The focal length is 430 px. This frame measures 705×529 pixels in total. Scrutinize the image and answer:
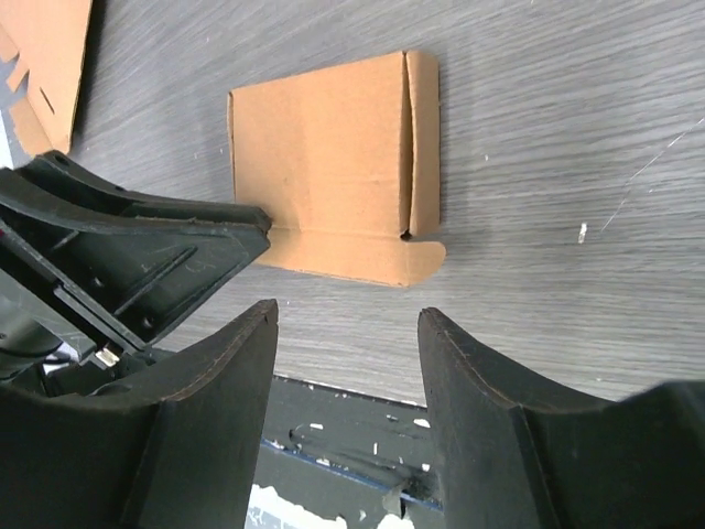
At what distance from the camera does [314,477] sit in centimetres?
31.8

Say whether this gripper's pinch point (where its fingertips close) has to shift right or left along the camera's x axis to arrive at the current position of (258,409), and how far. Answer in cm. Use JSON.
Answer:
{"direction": "left", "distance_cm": 2.5}

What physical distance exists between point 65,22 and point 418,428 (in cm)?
48.7

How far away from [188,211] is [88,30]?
302 millimetres

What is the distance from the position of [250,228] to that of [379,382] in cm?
12.4

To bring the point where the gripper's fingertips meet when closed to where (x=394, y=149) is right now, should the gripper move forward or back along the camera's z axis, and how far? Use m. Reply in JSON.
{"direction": "forward", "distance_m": 0.044}

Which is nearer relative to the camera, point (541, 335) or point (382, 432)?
point (541, 335)

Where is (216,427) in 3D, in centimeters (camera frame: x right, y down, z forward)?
(-2.8, 3.3, 8.6)

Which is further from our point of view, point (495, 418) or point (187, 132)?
point (187, 132)

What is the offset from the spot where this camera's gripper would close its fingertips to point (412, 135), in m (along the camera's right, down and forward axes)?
(0.029, -0.076, 0.044)

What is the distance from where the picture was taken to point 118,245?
199mm

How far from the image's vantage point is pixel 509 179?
19.6 cm

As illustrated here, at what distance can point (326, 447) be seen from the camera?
30.6 cm

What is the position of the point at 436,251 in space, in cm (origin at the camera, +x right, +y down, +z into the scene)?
(3.8, -0.6, 20.1)

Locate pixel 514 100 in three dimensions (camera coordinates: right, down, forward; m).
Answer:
(0.070, -0.072, 0.188)

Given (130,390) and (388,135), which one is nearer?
(130,390)

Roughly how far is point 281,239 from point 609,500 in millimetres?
217

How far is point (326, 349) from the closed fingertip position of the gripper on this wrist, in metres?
0.145

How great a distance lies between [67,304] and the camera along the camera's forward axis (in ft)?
0.645

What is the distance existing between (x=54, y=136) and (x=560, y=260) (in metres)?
0.536

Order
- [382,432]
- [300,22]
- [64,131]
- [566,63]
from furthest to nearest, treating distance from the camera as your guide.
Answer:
1. [64,131]
2. [382,432]
3. [300,22]
4. [566,63]

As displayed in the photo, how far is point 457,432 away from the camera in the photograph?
0.095 meters

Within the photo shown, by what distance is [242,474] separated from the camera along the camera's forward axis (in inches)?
4.25

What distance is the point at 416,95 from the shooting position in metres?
0.189

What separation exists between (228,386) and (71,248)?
5.69 inches

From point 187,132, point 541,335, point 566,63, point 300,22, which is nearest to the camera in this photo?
point 566,63

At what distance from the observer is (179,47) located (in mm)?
324
